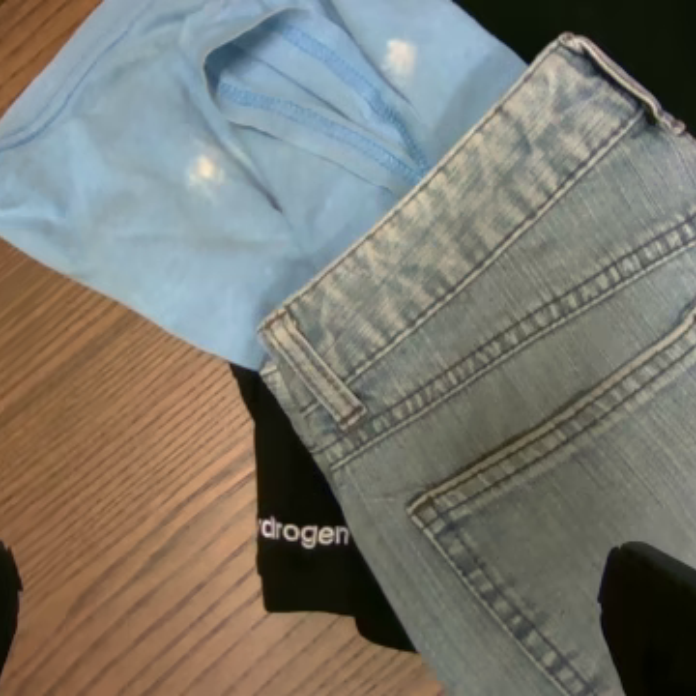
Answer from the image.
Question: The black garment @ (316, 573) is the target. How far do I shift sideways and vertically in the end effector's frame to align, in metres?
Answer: 0.003 to the right and 0.122 down

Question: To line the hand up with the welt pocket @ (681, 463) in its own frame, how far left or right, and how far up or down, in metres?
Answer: 0.131 to the right and 0.057 down

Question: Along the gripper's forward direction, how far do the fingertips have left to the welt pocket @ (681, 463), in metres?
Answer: 0.111

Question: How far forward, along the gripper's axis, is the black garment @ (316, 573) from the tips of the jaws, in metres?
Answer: 0.125

